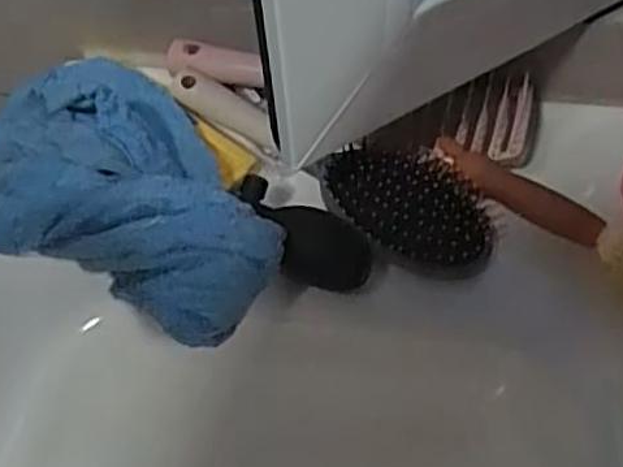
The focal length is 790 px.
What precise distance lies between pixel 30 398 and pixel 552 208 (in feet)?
1.072

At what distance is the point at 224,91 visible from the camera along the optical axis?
531mm

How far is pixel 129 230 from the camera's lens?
1.422 ft

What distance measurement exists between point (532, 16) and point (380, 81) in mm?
104

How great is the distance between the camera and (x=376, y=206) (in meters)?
0.459

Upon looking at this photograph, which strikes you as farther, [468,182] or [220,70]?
[220,70]

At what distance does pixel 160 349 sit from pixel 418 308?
15.6 centimetres

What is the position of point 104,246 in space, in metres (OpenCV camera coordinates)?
(-0.112, 0.006, 0.440)

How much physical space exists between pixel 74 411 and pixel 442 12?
314 mm

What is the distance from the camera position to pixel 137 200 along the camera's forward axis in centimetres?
43.4

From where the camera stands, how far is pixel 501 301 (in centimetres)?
46.8

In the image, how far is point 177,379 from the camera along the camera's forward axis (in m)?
0.488

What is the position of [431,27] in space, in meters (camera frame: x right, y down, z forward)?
(0.062, -0.106, 0.397)

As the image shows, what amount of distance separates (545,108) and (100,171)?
30.0cm

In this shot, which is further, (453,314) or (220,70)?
(220,70)

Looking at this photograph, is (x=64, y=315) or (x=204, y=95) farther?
(x=204, y=95)

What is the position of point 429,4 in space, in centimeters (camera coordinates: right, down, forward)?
(6.0, -11.5, 38.9)

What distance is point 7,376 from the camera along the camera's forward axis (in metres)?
0.472

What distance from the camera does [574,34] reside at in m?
0.485

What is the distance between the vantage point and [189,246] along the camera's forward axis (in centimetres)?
42.8

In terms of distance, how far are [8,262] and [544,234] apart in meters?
0.321
